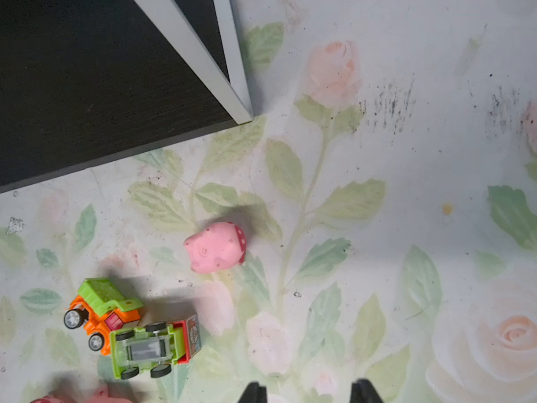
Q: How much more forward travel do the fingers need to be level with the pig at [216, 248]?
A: About 111 mm along the axis.
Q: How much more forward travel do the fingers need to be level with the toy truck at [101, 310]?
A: About 100 mm along the axis.
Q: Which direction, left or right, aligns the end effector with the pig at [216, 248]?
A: Left, judging by the image.
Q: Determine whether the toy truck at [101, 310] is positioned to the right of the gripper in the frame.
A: no
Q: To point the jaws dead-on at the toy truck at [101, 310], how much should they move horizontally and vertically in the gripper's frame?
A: Go 143 mm to the left and 59 mm down.
